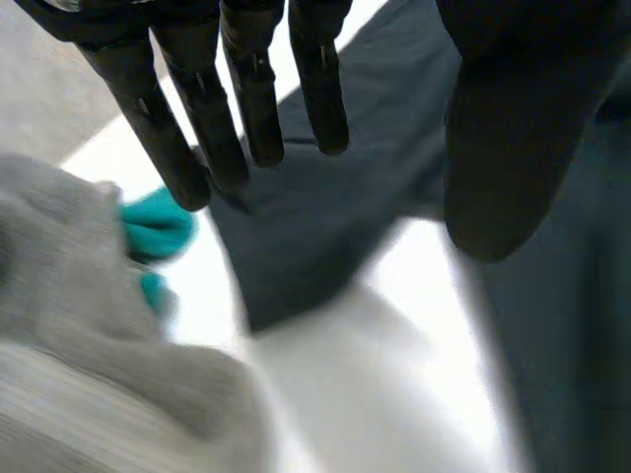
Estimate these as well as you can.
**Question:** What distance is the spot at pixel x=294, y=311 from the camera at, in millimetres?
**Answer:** about 252 millimetres

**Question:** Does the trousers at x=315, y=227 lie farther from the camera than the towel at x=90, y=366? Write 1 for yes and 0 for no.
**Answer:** 1

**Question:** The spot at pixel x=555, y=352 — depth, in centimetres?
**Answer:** about 18.3 centimetres

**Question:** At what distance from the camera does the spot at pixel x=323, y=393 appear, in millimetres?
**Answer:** about 212 millimetres

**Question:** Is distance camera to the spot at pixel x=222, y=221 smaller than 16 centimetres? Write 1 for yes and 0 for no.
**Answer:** 0

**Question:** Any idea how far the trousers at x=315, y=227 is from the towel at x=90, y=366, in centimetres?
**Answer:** about 17.0 centimetres

